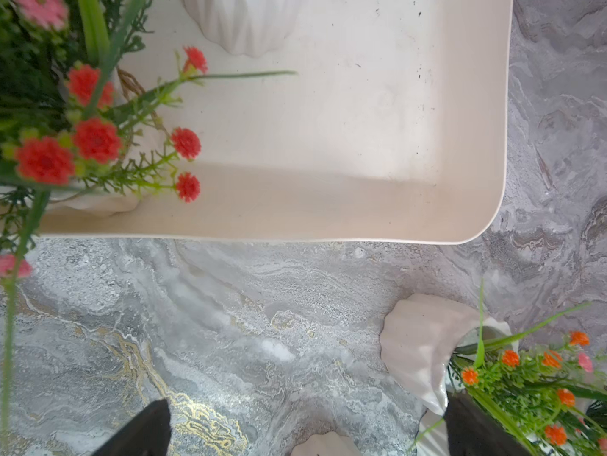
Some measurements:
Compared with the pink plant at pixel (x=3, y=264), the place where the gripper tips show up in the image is lower.
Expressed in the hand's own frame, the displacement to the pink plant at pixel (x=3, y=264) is 10 centimetres left, 4 centimetres up and 2 centimetres forward.
